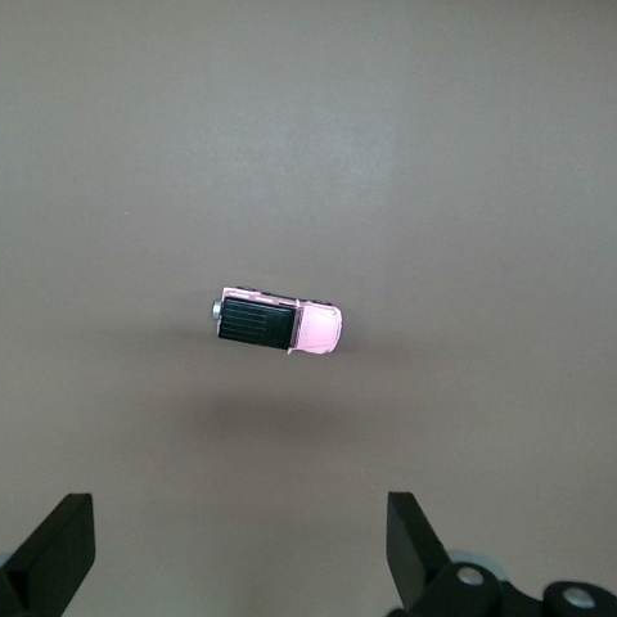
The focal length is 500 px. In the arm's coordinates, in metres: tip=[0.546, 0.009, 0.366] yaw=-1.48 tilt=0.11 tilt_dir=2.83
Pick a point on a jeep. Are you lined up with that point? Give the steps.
Jeep: pixel (280, 323)
Going straight down, the gripper lands at: (275, 319)
Offset right in the picture ~ 0.005 m
Offset up in the picture ~ -0.004 m
Picture right, in the arm's axes = (cos(yaw), sin(yaw)) = (cos(-1.48), sin(-1.48)) = (0.091, -0.996)
Picture up, in the arm's axes = (-sin(yaw), cos(yaw)) = (0.996, 0.091)
Move = offset right * picture right + offset up * picture up = 0.005 * (0.091, -0.996) + (-0.004) * (0.996, 0.091) = (-0.004, -0.005) m
New position = tip + move = (0.546, 0.009) + (-0.004, -0.005) = (0.542, 0.004) m
Distance to move = sqrt((-0.004)**2 + (-0.005)**2) = 0.006 m
Lined up (within 0.02 m)? 0.006 < 0.02, so yes
